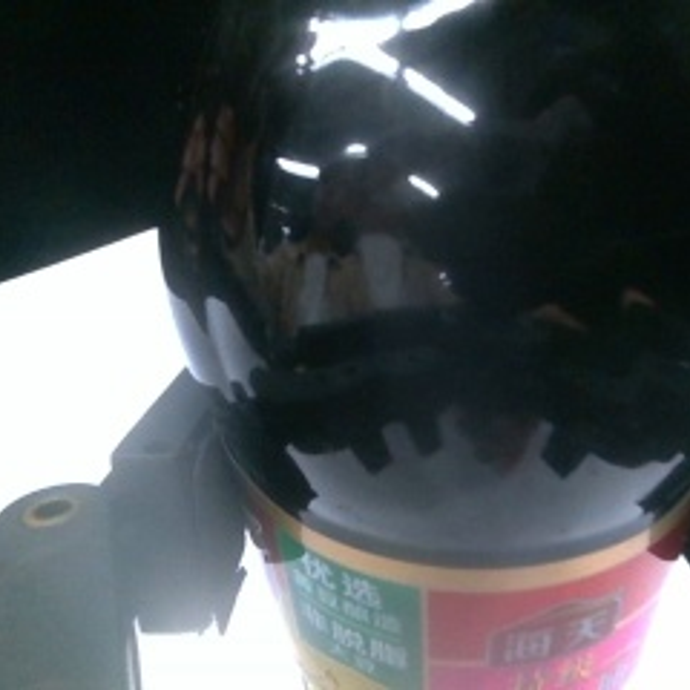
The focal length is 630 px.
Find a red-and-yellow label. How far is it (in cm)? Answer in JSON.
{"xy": [403, 625], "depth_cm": 6.7}
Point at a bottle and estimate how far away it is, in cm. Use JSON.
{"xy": [484, 237], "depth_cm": 4.6}
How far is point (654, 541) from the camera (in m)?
0.067
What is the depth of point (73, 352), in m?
0.335
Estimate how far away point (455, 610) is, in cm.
6.4
